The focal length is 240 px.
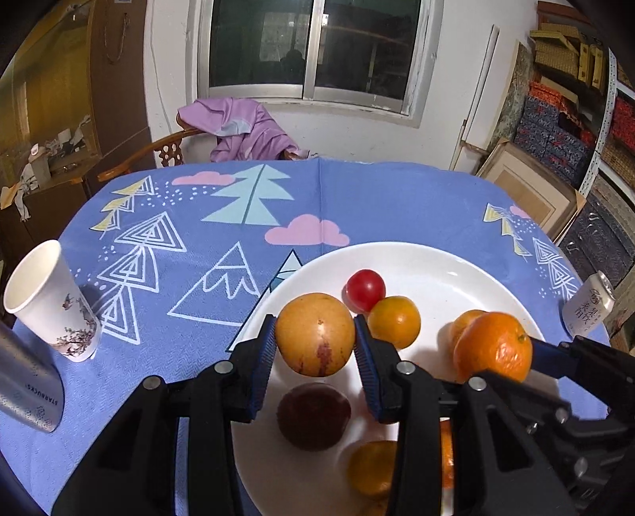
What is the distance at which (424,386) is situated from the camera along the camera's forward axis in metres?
0.066

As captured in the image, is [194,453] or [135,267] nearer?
[194,453]

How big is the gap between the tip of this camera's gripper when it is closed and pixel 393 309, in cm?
5.5

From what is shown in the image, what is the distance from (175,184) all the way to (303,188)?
0.614 feet

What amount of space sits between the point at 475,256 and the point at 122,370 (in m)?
0.388

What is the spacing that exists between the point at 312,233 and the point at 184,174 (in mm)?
236

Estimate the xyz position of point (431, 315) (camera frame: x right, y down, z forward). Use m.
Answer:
(0.101, 0.047, 0.189)

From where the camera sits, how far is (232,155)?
79.7cm

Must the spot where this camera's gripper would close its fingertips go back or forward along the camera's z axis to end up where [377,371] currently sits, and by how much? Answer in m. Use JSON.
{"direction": "back", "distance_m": 0.053}

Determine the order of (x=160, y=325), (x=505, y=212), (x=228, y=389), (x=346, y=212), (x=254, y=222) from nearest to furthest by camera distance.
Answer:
(x=228, y=389) → (x=160, y=325) → (x=254, y=222) → (x=346, y=212) → (x=505, y=212)

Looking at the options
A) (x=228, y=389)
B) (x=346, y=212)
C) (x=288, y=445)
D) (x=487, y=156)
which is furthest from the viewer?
(x=487, y=156)

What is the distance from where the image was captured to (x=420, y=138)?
110.9 cm

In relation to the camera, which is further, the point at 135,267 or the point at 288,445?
the point at 135,267

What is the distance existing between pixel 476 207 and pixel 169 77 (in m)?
1.276

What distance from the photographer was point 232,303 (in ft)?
0.615

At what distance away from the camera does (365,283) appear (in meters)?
0.174

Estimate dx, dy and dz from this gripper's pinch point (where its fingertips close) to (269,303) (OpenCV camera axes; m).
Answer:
(-0.028, -0.008, 0.023)

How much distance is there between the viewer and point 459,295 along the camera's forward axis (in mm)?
198

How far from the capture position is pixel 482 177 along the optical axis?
1.133m

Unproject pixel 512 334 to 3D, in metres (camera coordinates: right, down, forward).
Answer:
(0.098, 0.036, 0.087)

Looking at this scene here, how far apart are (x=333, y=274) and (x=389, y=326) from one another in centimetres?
6.0

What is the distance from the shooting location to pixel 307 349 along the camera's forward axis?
9.7 cm

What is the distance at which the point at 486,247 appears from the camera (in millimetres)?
280

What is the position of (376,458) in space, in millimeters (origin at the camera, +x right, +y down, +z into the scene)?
(30, 95, 87)

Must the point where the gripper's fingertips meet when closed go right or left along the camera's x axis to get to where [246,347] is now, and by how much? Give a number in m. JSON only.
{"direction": "left", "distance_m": 0.027}

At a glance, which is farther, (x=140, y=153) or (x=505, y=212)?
(x=140, y=153)

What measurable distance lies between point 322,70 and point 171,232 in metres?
1.165
